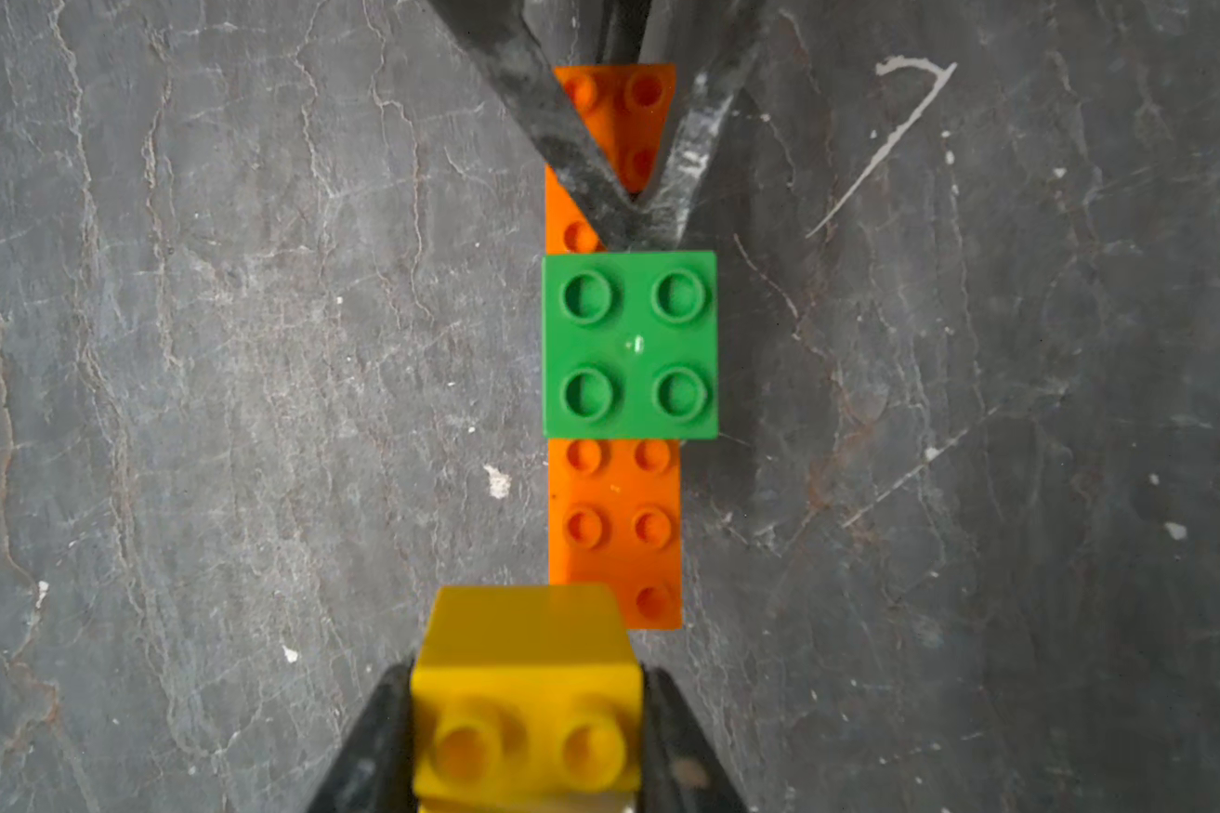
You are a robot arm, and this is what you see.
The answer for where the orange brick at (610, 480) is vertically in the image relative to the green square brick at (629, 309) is down.
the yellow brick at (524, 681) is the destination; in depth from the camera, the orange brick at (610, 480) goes closer
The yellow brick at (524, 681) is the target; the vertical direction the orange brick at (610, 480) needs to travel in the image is down.
